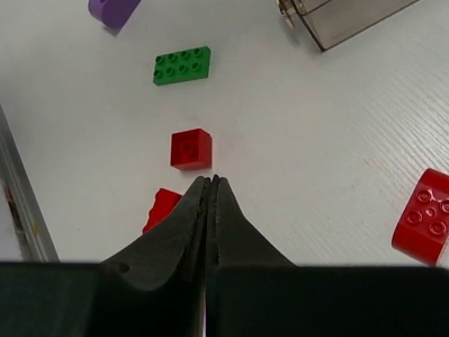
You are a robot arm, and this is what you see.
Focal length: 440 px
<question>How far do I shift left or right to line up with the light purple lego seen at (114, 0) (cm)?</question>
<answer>My estimate is 13.1 cm left.</answer>
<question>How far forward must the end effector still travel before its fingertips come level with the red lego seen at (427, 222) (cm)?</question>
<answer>The red lego seen at (427, 222) is 6.1 cm ahead.</answer>
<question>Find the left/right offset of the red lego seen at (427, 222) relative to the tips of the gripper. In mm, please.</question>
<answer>That's 137 mm right.</answer>
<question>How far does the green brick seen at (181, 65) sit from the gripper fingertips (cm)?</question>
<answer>The gap is 31.8 cm.</answer>
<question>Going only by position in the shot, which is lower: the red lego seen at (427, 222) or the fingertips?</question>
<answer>In the shot, the red lego seen at (427, 222) appears lower than the fingertips.</answer>
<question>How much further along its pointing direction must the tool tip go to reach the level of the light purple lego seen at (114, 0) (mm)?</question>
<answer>Something like 361 mm.</answer>
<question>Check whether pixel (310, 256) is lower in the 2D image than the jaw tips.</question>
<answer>Yes.</answer>
